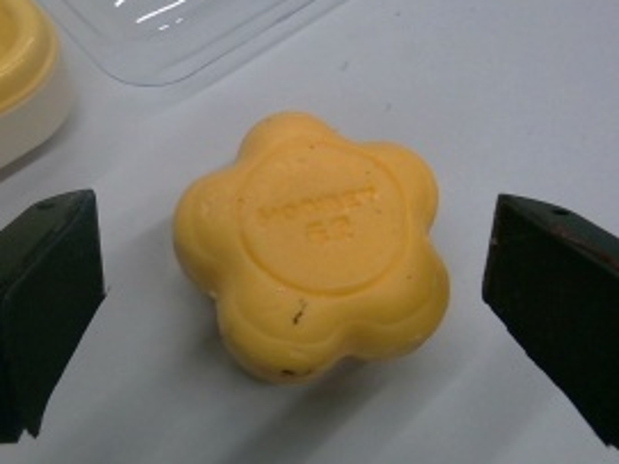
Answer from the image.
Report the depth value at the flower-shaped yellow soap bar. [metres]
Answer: 0.107 m.
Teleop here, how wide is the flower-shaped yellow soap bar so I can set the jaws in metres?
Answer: 0.059 m.
